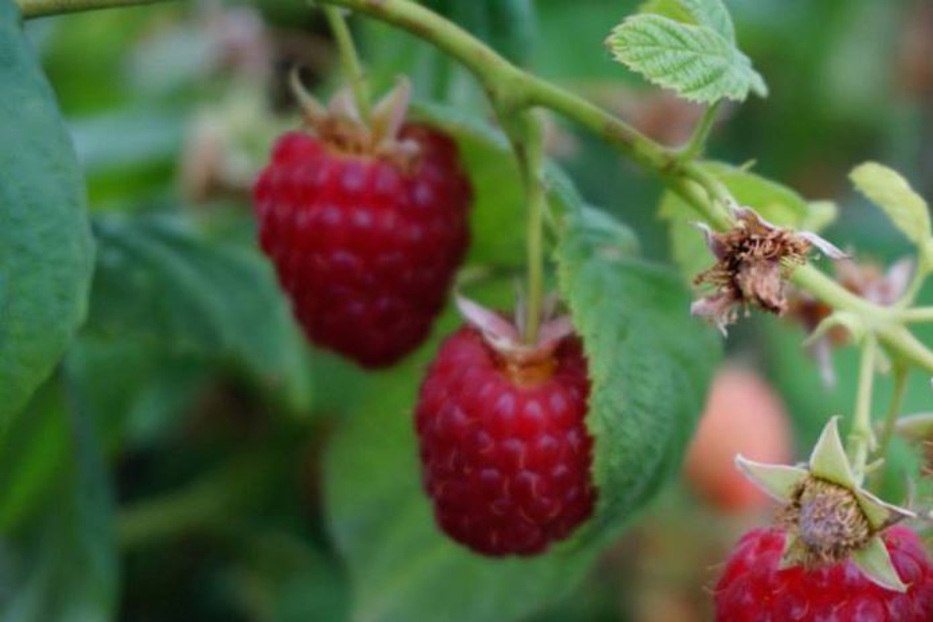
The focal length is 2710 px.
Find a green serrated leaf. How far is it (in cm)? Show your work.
Location: (635, 367)
Edges: (584, 216), (649, 499)
Span in the image = √((649 − 584)² + (499 − 216)²) = 290 px
Real span ≈ 2.7 cm
Depth = focal length × real span / span in the image = 2710 × 2.7 / 290 = 25.2 cm
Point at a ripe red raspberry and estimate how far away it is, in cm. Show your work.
Location: (364, 238)
Edges: (356, 149), (380, 364)
Span in the image = √((380 − 356)² + (364 − 149)²) = 216 px
Real span ≈ 2.1 cm
Depth = focal length × real span / span in the image = 2710 × 2.1 / 216 = 26.3 cm
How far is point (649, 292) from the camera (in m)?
0.26
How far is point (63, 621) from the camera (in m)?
0.31
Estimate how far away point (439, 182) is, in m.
0.27
